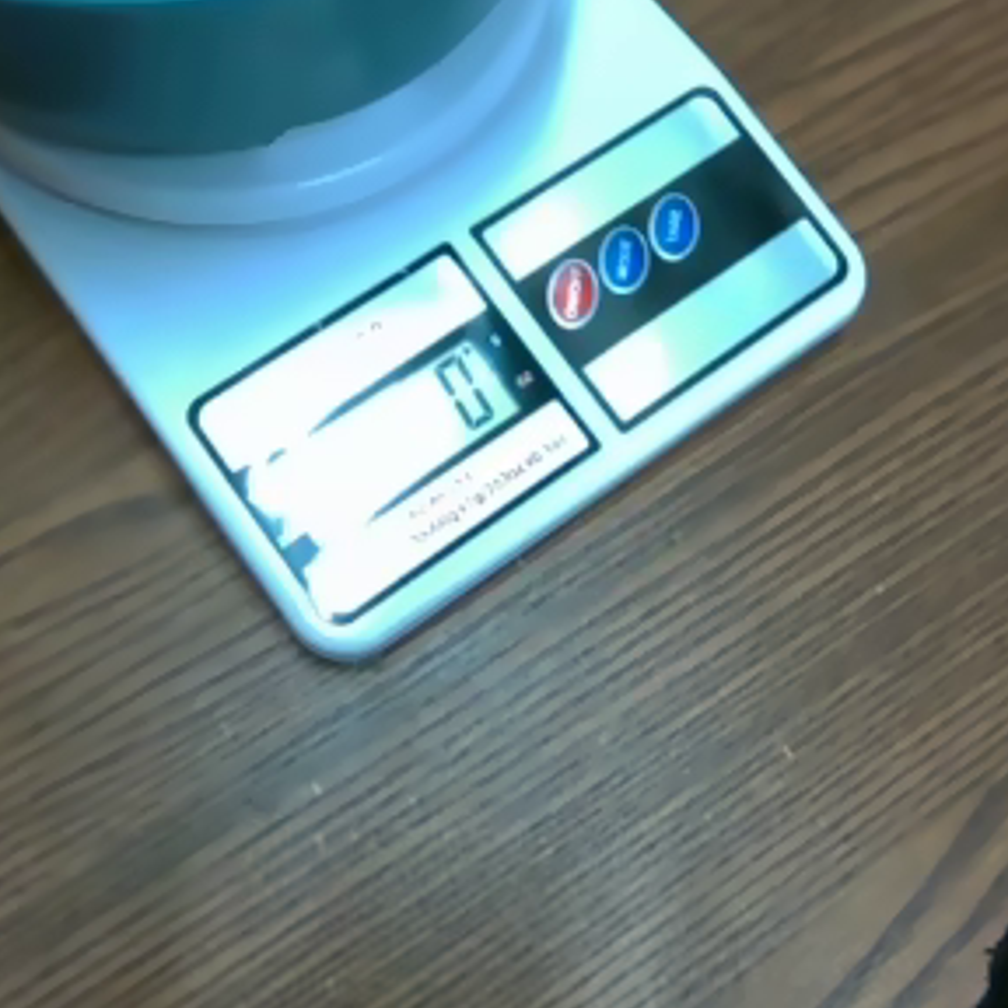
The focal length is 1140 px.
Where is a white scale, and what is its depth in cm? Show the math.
Position in the image: (432, 306)
Opposite edges: (122, 381), (660, 7)
Size in the image = √((660 − 122)² + (381 − 7)²) = 655 px
Real size ≈ 15.1 cm
Depth = focal length × real size / size in the image = 1140 × 15.1 / 655 = 26.3 cm
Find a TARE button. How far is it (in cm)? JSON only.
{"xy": [670, 215], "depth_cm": 25.3}
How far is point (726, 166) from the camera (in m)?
0.256
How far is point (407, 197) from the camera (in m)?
0.246
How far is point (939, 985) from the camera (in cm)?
22.6
